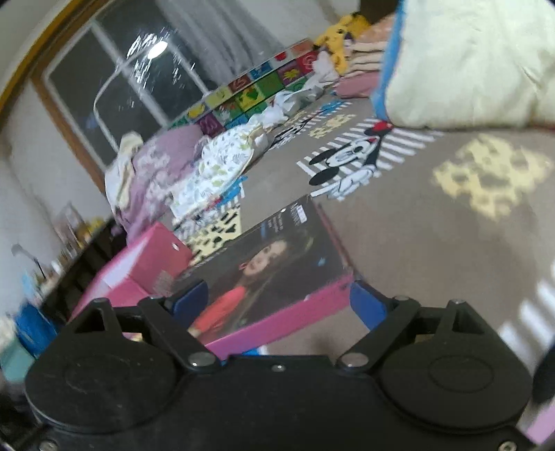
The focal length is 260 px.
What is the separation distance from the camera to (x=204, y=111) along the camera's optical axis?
1.646 metres

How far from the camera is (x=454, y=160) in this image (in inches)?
11.19

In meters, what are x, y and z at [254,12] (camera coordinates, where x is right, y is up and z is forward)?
(-0.173, 1.535, 1.397)

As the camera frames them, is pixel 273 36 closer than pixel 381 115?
No

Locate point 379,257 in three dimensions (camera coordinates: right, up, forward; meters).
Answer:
(0.104, -0.034, 0.251)

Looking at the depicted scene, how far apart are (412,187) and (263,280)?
0.222 metres

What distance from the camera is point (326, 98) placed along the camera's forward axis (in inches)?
49.36

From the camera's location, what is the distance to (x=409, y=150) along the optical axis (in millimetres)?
379

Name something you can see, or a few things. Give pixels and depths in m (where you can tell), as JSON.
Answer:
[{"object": "box", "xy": [138, 267], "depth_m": 0.398}, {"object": "dark shelf", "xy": [69, 270]}]

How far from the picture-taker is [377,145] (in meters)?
0.458

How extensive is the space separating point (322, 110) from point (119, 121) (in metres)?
1.551

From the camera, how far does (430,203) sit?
0.261 m

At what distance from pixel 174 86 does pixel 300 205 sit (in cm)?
171.9

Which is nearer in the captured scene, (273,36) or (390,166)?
(390,166)

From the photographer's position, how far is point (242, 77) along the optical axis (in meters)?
1.564

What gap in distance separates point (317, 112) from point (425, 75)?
76.2 centimetres

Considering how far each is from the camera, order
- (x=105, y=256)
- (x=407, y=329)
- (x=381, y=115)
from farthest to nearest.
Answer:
(x=105, y=256) → (x=381, y=115) → (x=407, y=329)

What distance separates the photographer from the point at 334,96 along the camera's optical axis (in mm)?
1204
